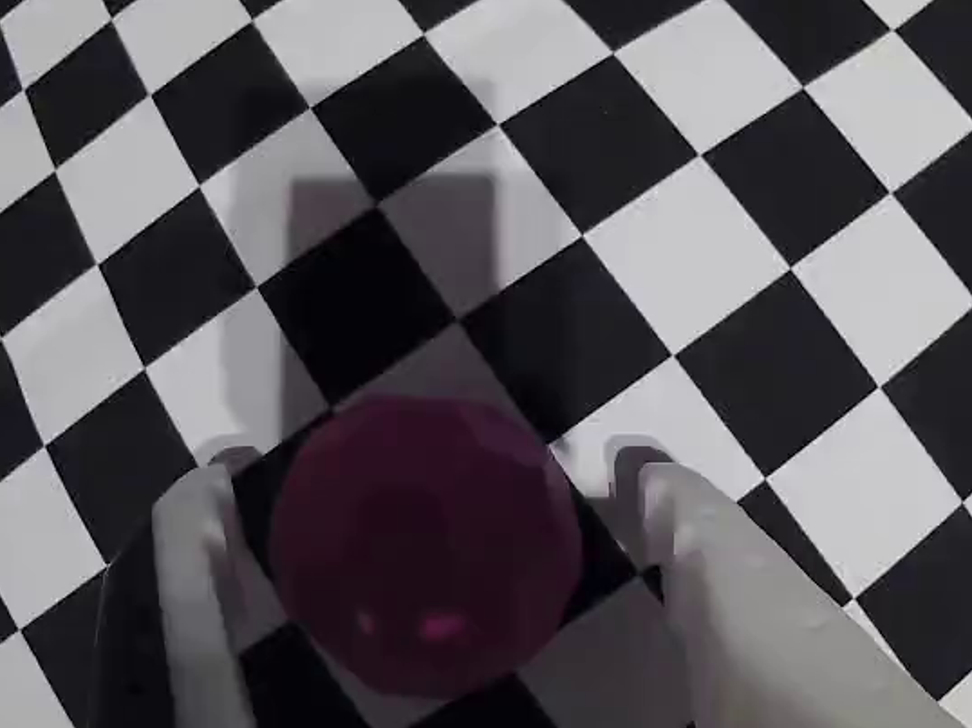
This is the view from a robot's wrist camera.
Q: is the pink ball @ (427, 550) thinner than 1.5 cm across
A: nope
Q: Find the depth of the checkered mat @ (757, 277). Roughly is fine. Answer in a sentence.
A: From the viewpoint of this photo, the checkered mat @ (757, 277) is 13 cm away.
